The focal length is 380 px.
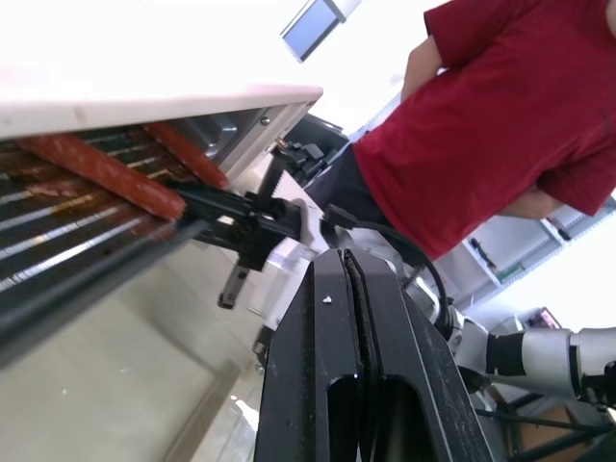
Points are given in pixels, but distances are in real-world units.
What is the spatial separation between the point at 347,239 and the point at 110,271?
0.20 metres

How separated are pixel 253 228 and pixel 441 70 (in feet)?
2.72

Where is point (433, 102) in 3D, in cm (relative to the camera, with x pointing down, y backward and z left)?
(-29.4, -85.2, -28.4)

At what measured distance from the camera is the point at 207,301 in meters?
0.34

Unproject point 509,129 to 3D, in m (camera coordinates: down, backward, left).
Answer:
(-0.219, -0.795, -0.426)

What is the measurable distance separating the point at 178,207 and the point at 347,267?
0.17m

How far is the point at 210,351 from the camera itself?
1.014 ft

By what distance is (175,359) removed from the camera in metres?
0.28

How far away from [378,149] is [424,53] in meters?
0.27

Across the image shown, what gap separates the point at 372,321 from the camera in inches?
2.66

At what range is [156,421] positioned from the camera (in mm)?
242

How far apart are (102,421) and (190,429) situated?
0.191ft

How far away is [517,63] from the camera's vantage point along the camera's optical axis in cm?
78.1

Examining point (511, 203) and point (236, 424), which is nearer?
point (236, 424)

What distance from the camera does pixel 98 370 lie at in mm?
236

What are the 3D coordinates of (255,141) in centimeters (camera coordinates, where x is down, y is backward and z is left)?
(-7.6, -31.6, 4.3)

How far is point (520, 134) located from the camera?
0.79m

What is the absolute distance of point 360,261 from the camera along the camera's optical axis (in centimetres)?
8.3

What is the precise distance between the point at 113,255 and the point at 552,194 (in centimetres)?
96.8

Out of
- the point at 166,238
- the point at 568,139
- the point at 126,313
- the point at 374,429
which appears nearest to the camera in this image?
the point at 374,429

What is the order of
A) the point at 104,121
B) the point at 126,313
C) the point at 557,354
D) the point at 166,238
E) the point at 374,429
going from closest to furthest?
1. the point at 374,429
2. the point at 104,121
3. the point at 166,238
4. the point at 126,313
5. the point at 557,354

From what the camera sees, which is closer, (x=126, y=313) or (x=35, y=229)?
(x=35, y=229)
